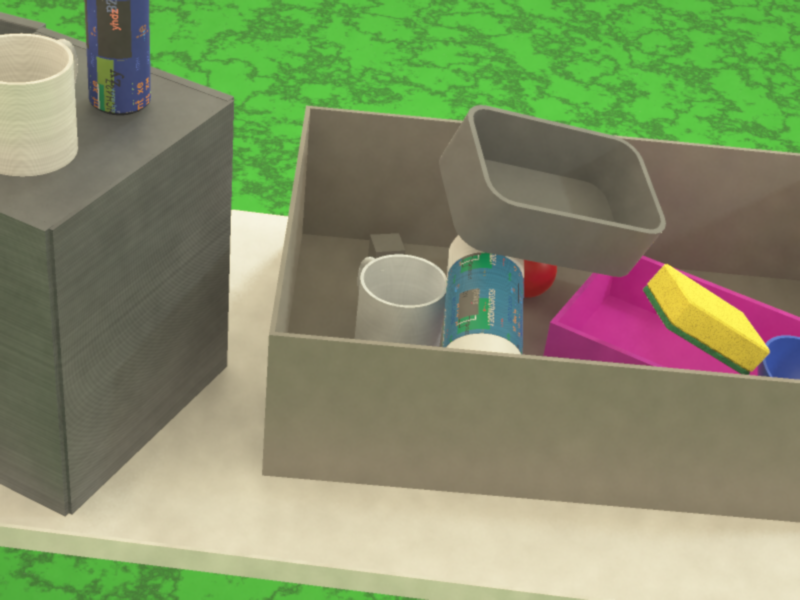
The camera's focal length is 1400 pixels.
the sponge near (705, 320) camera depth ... 1.29 metres
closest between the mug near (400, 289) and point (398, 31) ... the mug near (400, 289)
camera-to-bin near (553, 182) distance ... 1.48 metres
